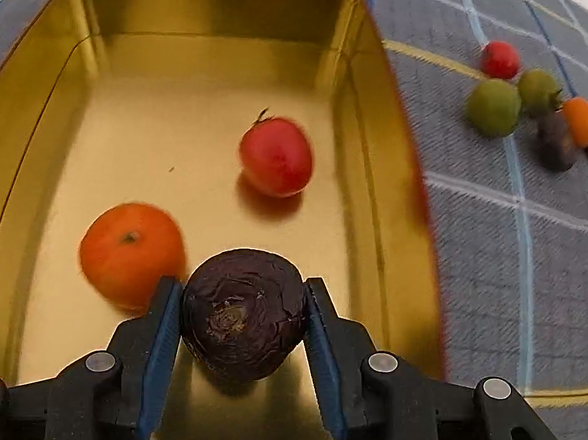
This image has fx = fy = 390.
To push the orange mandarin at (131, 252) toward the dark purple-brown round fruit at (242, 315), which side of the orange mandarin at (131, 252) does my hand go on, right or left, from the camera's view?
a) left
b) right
a) left
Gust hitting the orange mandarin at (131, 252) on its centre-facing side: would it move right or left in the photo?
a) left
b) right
a) left
